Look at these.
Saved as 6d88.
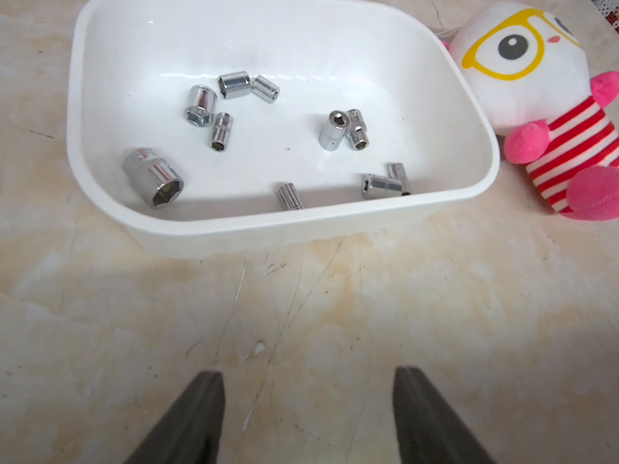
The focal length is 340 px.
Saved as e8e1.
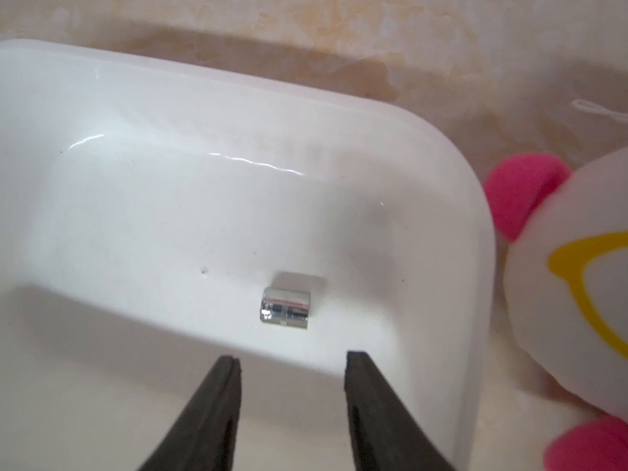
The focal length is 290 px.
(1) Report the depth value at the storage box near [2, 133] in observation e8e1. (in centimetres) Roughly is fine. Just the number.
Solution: 16
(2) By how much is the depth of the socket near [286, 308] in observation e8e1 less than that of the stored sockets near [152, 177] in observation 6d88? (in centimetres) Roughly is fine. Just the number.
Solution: 4
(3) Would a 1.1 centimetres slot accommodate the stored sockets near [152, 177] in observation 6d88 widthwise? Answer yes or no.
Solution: no
